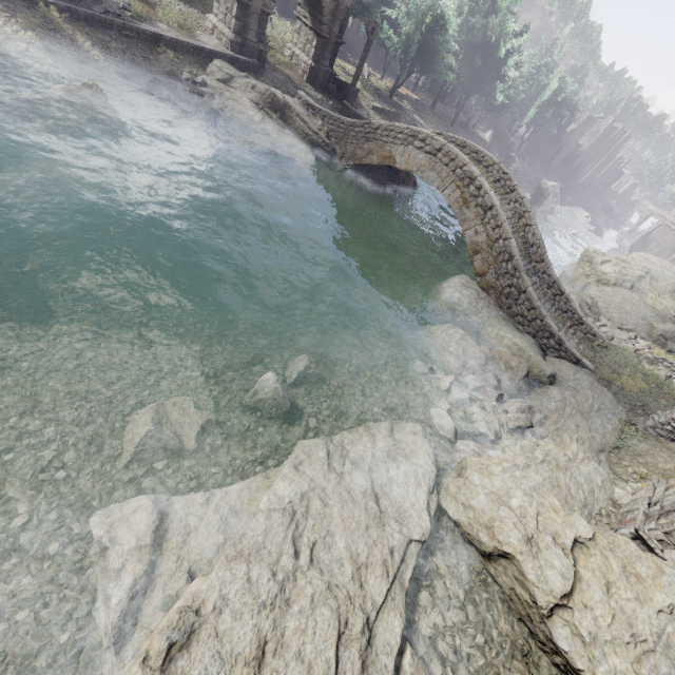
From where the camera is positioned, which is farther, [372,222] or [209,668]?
[372,222]

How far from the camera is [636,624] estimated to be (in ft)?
16.7

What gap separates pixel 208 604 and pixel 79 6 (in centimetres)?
2217

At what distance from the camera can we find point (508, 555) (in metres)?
5.96

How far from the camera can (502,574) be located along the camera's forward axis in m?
6.24

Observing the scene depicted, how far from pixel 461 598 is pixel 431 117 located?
4403 centimetres

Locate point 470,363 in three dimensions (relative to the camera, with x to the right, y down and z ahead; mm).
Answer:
(4716, 913, 11930)

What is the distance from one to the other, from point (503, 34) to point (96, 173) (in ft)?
145

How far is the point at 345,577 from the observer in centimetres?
549

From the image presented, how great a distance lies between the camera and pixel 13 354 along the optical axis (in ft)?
22.9

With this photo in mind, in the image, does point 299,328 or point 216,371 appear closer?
point 216,371

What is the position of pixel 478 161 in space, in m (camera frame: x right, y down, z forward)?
(7.20, -8.98, 17.27)

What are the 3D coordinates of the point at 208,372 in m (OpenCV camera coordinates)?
(-3.20, 0.88, 8.37)

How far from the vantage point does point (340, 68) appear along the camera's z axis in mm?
30516

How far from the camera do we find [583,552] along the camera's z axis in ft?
19.1

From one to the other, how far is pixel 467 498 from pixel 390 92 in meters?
38.3

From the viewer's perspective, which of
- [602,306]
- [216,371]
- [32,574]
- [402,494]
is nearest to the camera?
[32,574]

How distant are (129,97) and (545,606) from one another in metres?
20.5

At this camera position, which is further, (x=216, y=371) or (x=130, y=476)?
(x=216, y=371)

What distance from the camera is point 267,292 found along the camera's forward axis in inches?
452

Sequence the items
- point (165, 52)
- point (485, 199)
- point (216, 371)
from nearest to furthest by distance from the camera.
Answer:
point (216, 371)
point (485, 199)
point (165, 52)

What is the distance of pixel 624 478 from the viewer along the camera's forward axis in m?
9.88

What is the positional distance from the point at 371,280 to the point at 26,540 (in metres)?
12.6
